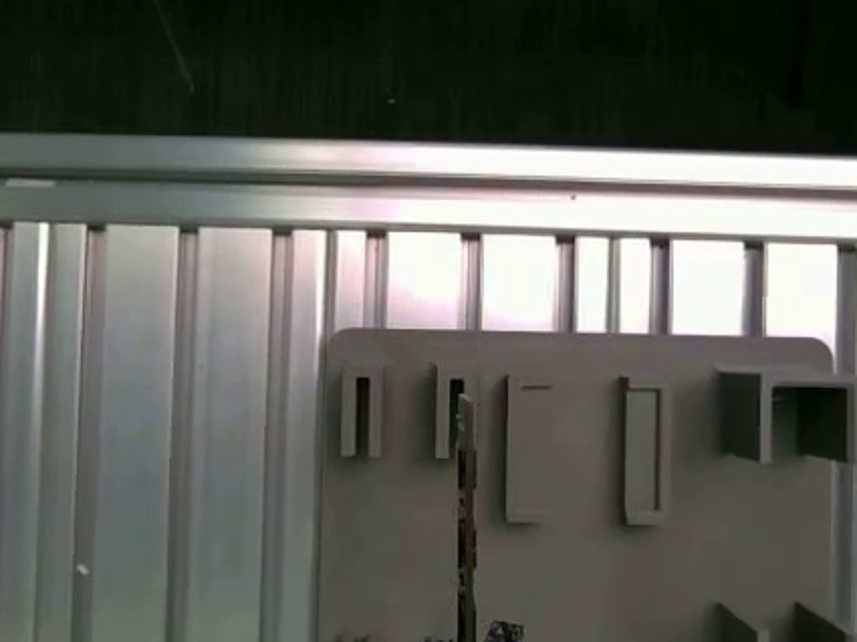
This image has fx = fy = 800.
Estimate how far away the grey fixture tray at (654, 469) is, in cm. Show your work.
Actual size ≈ 20.8 cm
Edges: (321, 541), (831, 560)
Size in pixels = √((831 − 321)² + (560 − 541)²) = 510 px
Distance = focal length × actual size ÷ size in pixels = 800 × 20.8 ÷ 510 = 32.6 cm
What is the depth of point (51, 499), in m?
0.33
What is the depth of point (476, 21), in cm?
109.3
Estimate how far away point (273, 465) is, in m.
0.33
